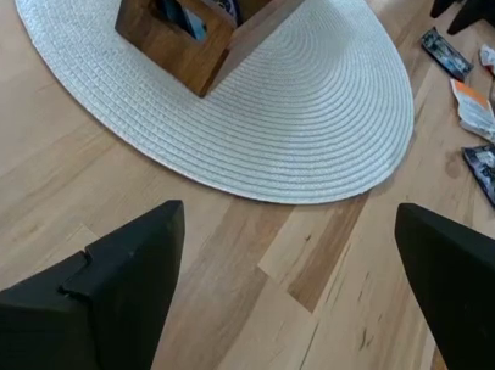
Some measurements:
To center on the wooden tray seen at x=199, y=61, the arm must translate left.
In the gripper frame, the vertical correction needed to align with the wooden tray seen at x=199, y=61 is 2.4 cm up.
